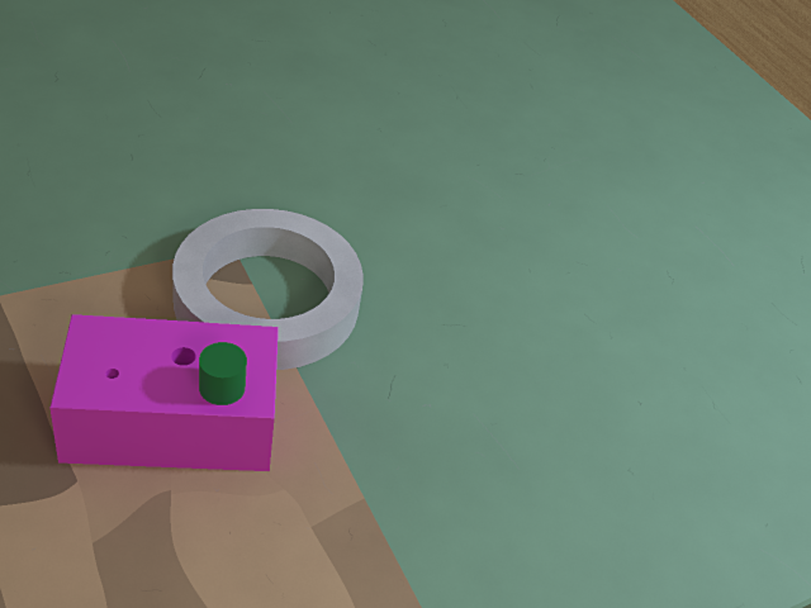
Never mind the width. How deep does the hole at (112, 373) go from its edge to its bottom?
6 mm
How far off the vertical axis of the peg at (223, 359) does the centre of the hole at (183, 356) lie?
28 mm
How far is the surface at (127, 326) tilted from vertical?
90 degrees
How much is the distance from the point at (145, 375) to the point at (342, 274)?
145 mm
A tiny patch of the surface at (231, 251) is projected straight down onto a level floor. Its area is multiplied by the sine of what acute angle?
0 degrees
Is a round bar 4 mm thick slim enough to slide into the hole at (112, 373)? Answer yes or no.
Yes
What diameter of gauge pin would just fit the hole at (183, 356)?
12 mm
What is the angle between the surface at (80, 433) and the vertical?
0 degrees
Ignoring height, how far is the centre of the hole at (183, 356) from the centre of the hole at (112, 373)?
36 mm
